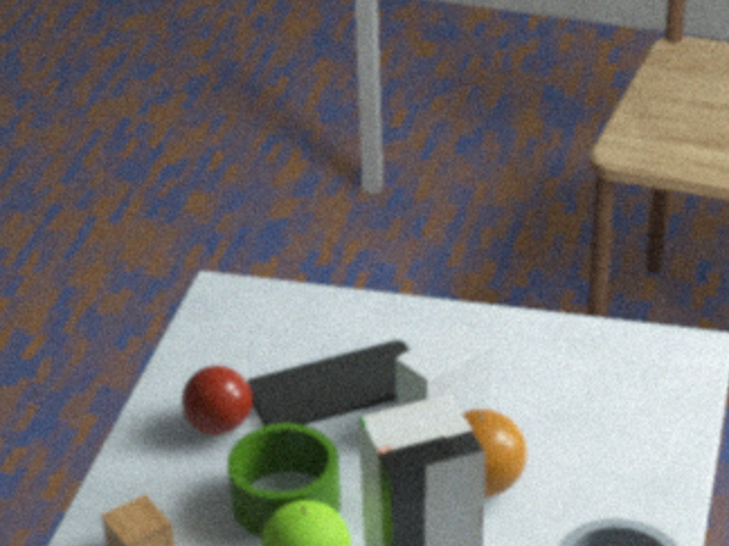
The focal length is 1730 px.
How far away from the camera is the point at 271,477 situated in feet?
4.76

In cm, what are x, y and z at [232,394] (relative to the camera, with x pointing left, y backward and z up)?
(11.1, -146.4, -10.3)

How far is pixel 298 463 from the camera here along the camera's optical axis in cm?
145.0

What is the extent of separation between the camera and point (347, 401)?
4.980 feet

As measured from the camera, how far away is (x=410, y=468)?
116.7 centimetres

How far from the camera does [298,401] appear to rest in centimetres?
152.0

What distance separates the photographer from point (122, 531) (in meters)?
1.34

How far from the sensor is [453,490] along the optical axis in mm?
1192

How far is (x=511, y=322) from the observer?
1.61 metres

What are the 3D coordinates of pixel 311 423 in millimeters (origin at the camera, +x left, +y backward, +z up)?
(46, -1506, -131)

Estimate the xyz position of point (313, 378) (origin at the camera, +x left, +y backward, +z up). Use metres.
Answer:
(0.045, -1.545, -0.094)

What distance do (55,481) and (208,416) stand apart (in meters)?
1.36

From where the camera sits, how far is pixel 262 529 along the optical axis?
1386mm
